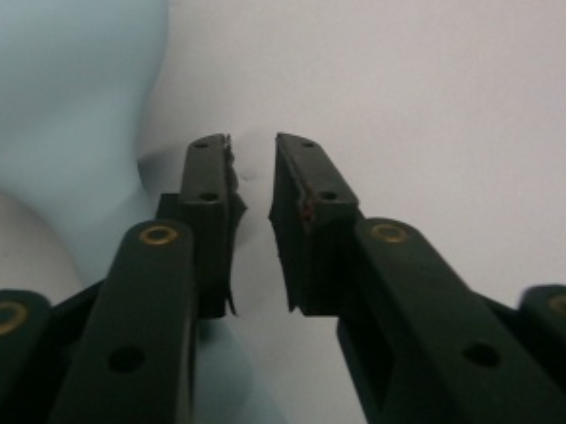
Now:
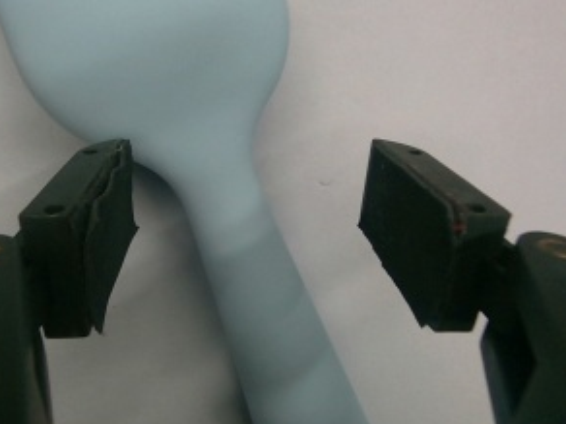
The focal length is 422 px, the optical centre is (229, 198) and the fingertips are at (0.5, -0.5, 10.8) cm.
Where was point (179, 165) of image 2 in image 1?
[34, 181]
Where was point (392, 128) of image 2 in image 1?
[327, 114]
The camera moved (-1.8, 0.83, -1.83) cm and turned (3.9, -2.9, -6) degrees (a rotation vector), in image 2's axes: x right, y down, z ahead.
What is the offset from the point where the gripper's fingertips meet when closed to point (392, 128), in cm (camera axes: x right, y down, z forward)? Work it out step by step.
In image 1: (327, 114)
Lens distortion: small
Corrected for the turn = (327, 114) rotated by (-3.9, 2.9, 6) degrees = (355, 154)
Parallax in x = 355 - 392 = -37 px
Pixels from centre = 355 - 229 = 126 px
Depth = (focal length * move right - pixels from centre * move ahead) / parallax = (422 * (-1.8) - 126 * (-1.83)) / (-37) = (-759.6 - (-230.58)) / (-37) = -529.02 / (-37) = 14.3 cm
Right of the camera = (x - centre x) * depth / focal length = (392 - 229) * 14.3 / 422 = 5.5 cm
Down from the camera = (y - centre y) * depth / focal length = (128 - 198) * 14.3 / 422 = -2.4 cm
From the fingertips = (right, down, depth) - fingertips = (5.5, -2.4, 14.3) - (0.5, -0.5, 10.8) = (5.0, -1.9, 3.5) cm
Between the fingers? no
